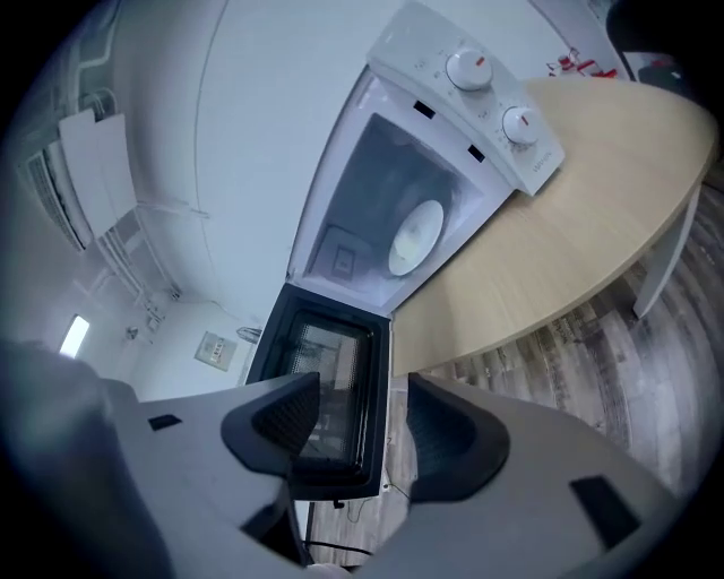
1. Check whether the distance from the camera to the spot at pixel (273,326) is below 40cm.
Yes
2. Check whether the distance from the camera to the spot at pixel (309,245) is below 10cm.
No
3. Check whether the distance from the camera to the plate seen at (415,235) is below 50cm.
Yes
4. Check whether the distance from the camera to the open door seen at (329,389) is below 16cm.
No
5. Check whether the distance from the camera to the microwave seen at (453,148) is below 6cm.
No
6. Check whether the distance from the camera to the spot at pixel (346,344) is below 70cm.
Yes
